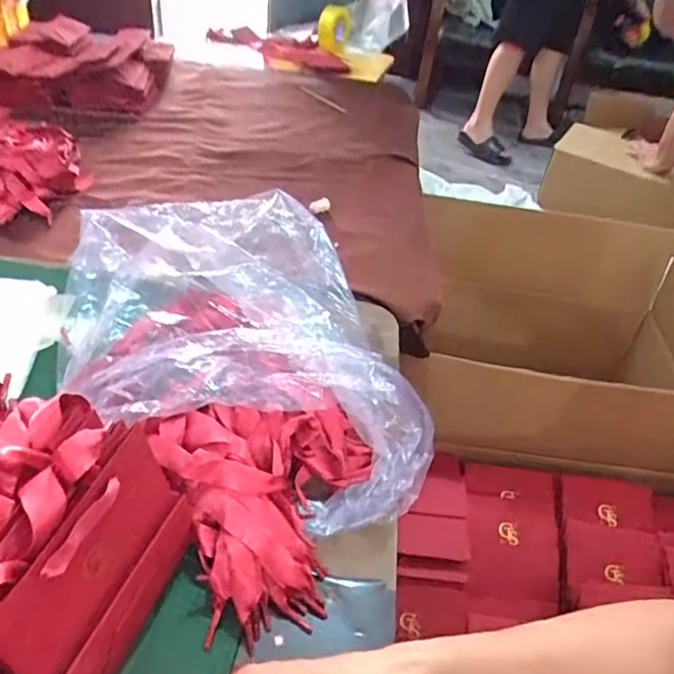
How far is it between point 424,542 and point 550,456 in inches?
10.32

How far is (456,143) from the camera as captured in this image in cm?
235.3

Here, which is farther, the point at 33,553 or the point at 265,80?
the point at 265,80

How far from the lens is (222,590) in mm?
413

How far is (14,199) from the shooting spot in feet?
2.65

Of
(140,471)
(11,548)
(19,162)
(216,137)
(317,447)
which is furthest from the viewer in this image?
(216,137)

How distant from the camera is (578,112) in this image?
235.5cm

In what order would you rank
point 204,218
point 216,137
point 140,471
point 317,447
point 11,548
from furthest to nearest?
point 216,137 → point 204,218 → point 317,447 → point 140,471 → point 11,548

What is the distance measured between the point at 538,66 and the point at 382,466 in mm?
1911

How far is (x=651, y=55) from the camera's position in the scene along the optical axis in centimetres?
192.6

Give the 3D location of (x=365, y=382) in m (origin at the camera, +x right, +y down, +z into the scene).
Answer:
(0.025, 0.040, 0.504)

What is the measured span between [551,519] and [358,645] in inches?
20.59

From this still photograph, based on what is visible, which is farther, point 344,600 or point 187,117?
point 187,117

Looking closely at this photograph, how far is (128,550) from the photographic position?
378mm

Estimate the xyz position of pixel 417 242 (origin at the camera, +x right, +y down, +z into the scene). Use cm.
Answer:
(16.7, -19.5, 119.5)

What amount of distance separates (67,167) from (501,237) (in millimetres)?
827

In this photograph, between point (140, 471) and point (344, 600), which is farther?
point (344, 600)

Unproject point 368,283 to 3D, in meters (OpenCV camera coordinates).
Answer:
(0.069, -0.119, 1.287)

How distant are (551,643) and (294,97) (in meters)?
1.26

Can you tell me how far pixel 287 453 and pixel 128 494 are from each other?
0.16 meters

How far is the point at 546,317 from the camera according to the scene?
1.34m

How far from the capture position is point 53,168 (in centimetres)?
84.4

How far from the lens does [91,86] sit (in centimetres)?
111.1
